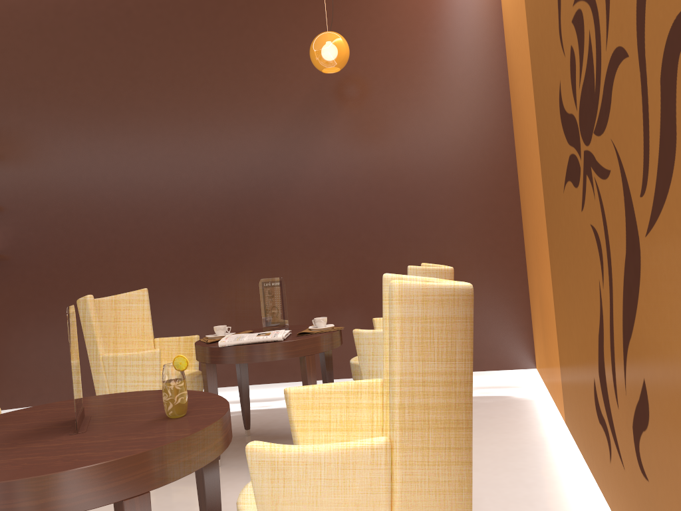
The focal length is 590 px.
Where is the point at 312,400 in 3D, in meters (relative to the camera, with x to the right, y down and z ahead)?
(-0.09, 0.47, 1.91)

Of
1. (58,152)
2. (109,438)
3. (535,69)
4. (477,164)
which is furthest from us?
(58,152)

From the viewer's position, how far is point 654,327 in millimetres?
1358

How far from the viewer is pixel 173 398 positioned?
162 cm

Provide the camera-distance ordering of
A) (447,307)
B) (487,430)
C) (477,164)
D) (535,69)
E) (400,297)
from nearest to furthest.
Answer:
1. (400,297)
2. (447,307)
3. (535,69)
4. (487,430)
5. (477,164)

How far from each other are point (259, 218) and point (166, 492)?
2.56m

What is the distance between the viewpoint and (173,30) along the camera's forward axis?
510 centimetres

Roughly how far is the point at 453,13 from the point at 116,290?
3.63 metres

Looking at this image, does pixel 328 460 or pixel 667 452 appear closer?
pixel 328 460

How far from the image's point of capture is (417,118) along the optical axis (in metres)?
4.82

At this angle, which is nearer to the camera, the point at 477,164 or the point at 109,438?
the point at 109,438

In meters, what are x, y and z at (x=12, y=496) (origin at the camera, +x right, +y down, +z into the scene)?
(-0.68, 0.50, 1.22)

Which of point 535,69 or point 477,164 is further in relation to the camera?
point 477,164

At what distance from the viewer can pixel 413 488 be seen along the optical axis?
130 centimetres

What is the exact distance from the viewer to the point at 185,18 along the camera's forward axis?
5091mm

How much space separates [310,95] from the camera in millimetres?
4974

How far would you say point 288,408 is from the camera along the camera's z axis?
1.89 metres

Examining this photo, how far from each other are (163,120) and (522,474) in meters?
3.98

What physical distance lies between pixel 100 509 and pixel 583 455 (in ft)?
7.42

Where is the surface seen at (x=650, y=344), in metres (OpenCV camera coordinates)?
(0.74, 0.21, 1.40)

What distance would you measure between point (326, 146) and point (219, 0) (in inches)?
62.1

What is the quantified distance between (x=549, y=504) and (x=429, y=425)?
1.45 meters

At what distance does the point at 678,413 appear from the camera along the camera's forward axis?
1.24 m
